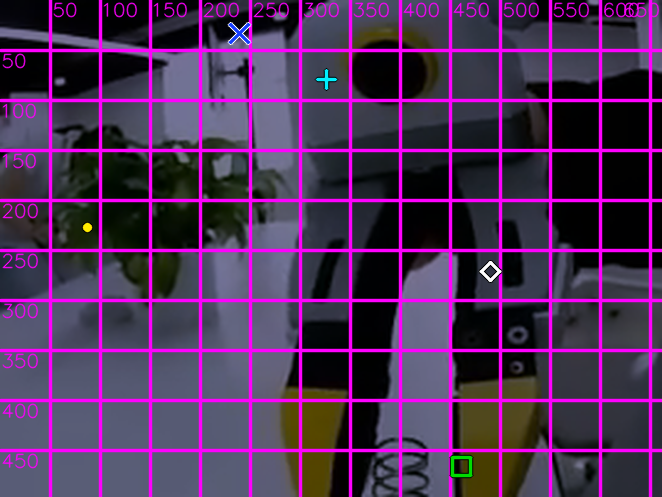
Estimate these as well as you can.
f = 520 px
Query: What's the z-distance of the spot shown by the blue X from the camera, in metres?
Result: 5.531
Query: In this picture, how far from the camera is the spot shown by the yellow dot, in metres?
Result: 0.754
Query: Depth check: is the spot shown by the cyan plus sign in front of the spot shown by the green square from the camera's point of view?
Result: No
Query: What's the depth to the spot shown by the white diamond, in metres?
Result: 0.146
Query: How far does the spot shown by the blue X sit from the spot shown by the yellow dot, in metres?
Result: 5.399
